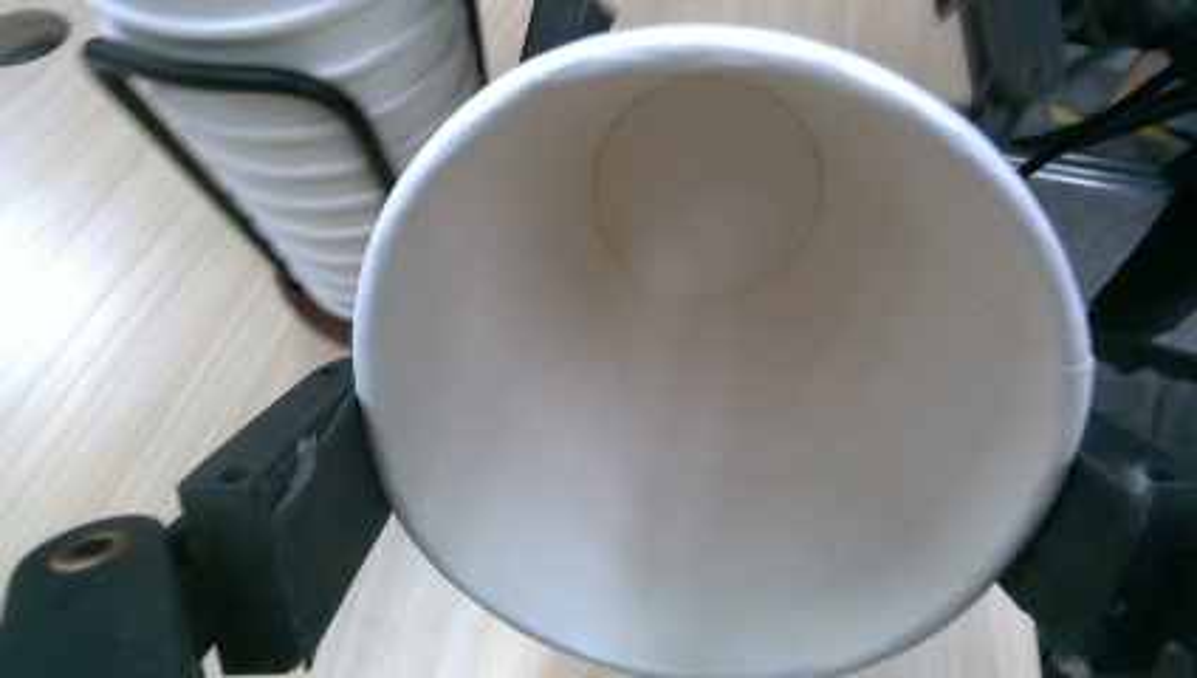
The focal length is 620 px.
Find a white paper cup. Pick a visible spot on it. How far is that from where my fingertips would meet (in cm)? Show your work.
Where the fingertips would meet: at (651, 380), depth ≈ 11.4 cm
White paper cup: at (724, 363), depth ≈ 12.3 cm
Ahead = object depth - fingertip depth = 12.3 - 11.4 = 0.9 cm
Right of the fingertips ≈ 1.5 cm
Down from the fingertips ≈ -0.3 cm
Total distance = √(ahead² + right² + down²) = √(0.9² + 1.5² + (-0.3)²) = 1.8 cm
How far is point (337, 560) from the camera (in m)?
0.073
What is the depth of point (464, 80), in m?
0.184
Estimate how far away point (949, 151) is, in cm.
5.9
